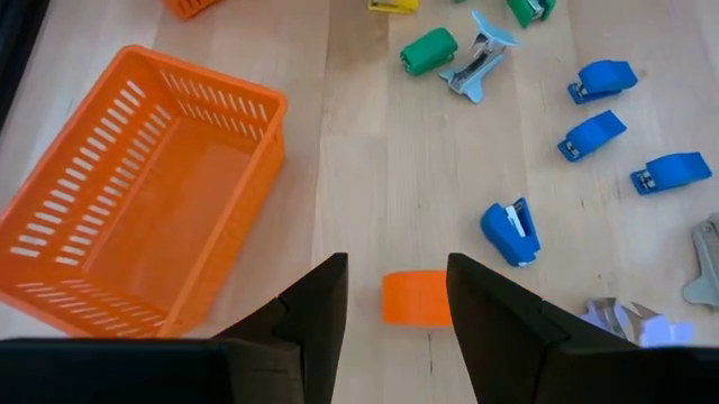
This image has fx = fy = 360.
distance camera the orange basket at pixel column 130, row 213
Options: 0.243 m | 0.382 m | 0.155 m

0.243 m

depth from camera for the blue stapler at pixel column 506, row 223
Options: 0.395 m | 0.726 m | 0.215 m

0.215 m

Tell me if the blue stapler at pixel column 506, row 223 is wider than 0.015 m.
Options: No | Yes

Yes

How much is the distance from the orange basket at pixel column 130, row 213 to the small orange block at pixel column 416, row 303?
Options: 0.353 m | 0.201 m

0.201 m

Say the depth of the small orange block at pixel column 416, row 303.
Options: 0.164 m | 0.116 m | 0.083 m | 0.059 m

0.164 m

